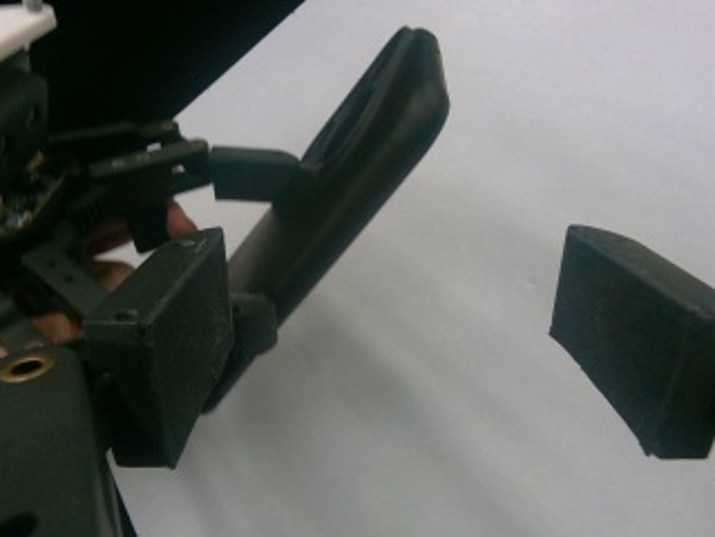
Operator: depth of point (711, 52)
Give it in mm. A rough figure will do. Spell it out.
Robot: Two hundred eighty-seven millimetres.
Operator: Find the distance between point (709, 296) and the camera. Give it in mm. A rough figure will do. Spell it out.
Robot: Seventy-four millimetres.
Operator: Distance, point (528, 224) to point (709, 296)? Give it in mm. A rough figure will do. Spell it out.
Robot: Two hundred seven millimetres.
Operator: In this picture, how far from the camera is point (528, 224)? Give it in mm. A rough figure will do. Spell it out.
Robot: Two hundred seventy-five millimetres.
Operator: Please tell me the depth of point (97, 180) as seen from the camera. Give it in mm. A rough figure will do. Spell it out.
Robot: One hundred ninety millimetres.
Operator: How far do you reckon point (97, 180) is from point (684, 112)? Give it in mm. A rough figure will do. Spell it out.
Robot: Three hundred four millimetres.
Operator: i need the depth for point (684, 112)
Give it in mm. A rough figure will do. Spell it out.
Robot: Two hundred seventy-two millimetres.
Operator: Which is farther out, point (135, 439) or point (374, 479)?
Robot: Point (374, 479).
